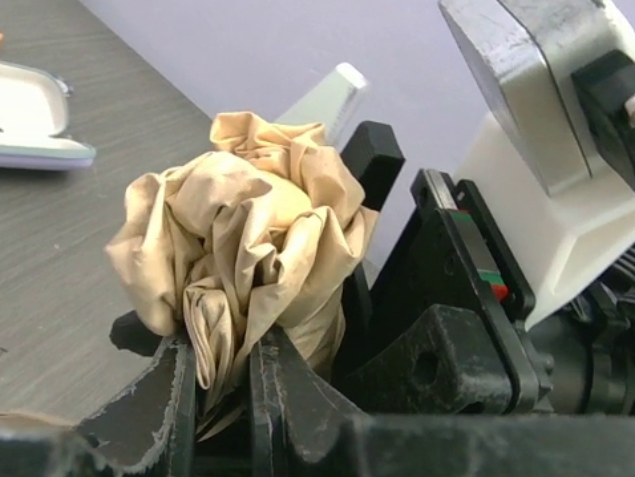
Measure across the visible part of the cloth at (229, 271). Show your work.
Real size ≈ 6.1 cm
Endpoints: (145, 324), (361, 189)
Size in pixels = √((361 − 145)² + (324 − 189)²) = 255 px
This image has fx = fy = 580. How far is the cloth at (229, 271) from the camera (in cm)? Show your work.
Depth = focal length × real size / size in pixels = 580 × 6.1 / 255 = 13.9 cm
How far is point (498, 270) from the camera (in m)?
0.141
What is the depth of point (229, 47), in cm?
81.4
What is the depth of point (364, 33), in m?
0.724
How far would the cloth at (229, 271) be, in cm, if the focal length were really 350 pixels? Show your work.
Depth = focal length × real size / size in pixels = 350 × 6.1 / 255 = 8.4 cm
